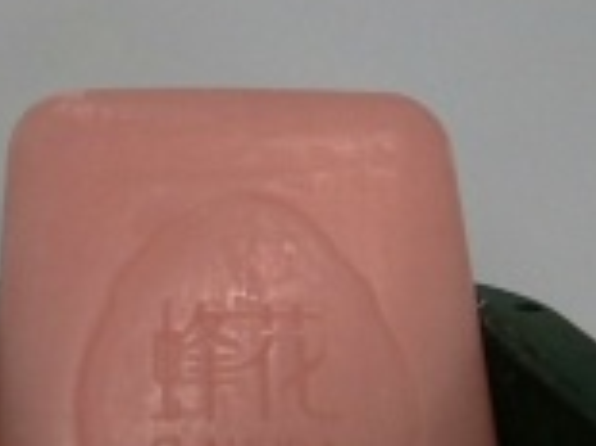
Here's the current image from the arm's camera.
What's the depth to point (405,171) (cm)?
The camera is 9 centimetres from point (405,171).
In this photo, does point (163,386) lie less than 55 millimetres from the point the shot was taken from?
No
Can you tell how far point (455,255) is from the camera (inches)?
The depth is 4 inches.
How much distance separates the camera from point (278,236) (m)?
It's about 0.09 metres away.
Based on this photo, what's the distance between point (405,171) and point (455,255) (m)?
0.01 metres or so.
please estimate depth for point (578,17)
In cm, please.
Close to 21 centimetres.
